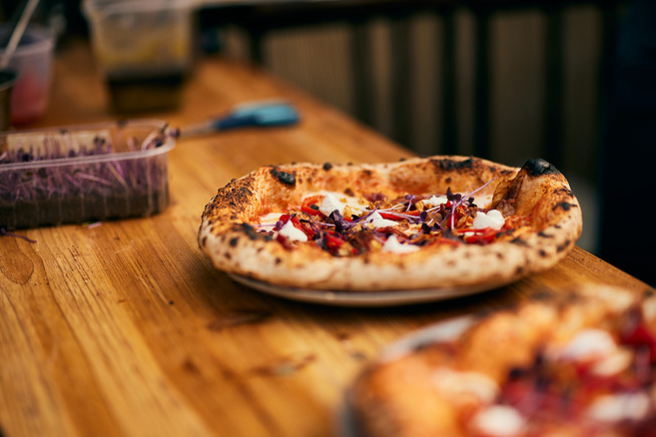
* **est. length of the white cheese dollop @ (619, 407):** 1.3 in
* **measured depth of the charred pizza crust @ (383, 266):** 28.3 in
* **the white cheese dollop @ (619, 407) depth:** 23.9 in
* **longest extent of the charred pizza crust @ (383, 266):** 10.5 in
